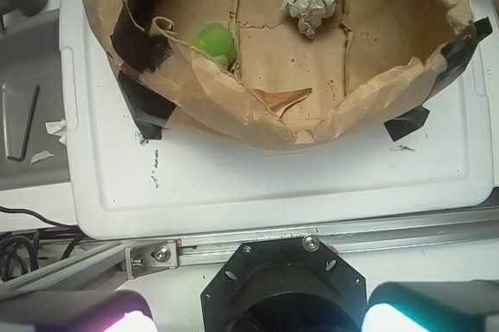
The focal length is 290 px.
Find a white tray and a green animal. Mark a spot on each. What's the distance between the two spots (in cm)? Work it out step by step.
White tray: at (270, 187), depth ≈ 28.4 cm
Green animal: at (215, 37), depth ≈ 23.7 cm
Gap in the image plane ≈ 13.4 cm
Depth gap = 28.4 - 23.7 = 4.7 cm
Distance = sqrt(gap in the image plane^2 + depth gap^2) = sqrt(13.4^2 + 4.7^2) = 14.2 cm
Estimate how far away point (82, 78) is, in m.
0.287
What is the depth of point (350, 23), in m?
0.258
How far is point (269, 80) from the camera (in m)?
0.266
